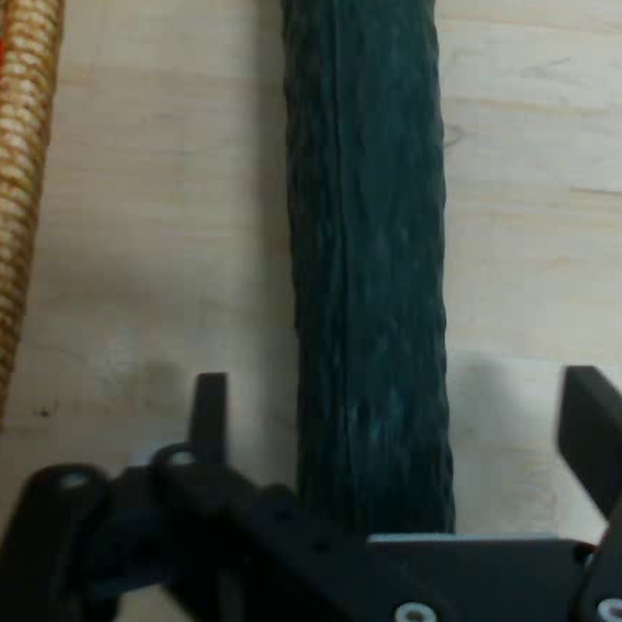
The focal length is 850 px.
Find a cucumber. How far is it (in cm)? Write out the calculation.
Location: (360, 38)
Edges: (293, 250), (443, 245)
Size in the image = √((443 - 293)² + (250 - 245)²) = 150 px
Real size ≈ 3.7 cm
Depth = focal length × real size / size in the image = 850 × 3.7 / 150 = 21.0 cm
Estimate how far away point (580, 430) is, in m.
0.174
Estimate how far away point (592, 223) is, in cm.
24.4
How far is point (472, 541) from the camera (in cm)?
11.9
